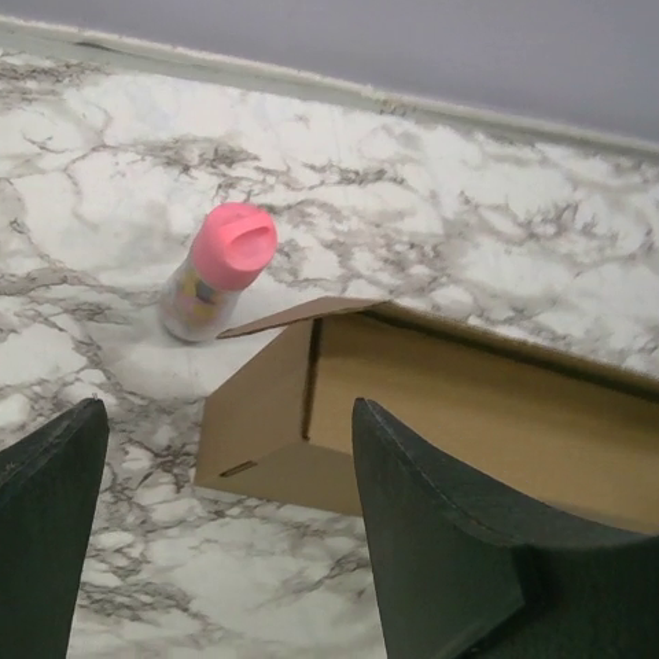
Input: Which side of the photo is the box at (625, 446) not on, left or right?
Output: left
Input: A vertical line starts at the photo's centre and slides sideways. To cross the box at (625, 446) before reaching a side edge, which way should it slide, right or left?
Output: right
